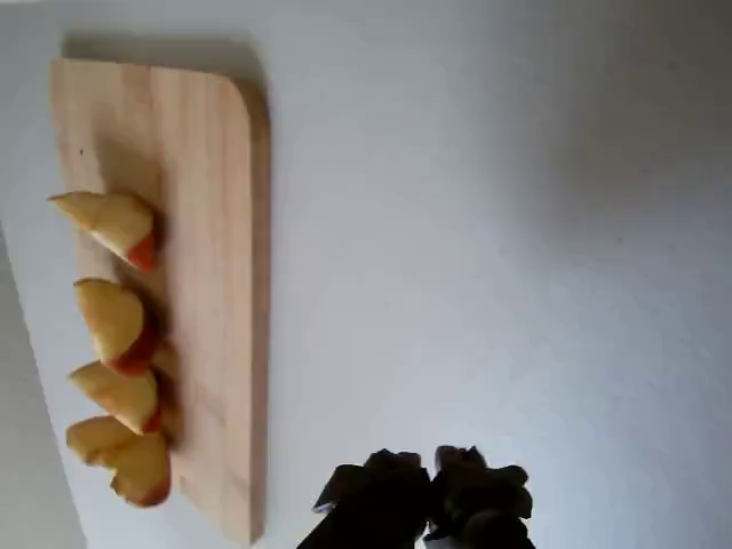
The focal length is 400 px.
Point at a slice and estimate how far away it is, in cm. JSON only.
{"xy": [118, 323], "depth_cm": 20.4}
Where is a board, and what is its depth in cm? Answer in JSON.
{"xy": [176, 137], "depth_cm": 16.6}
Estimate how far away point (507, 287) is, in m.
0.114
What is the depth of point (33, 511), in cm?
39.1
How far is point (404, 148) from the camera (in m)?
0.118
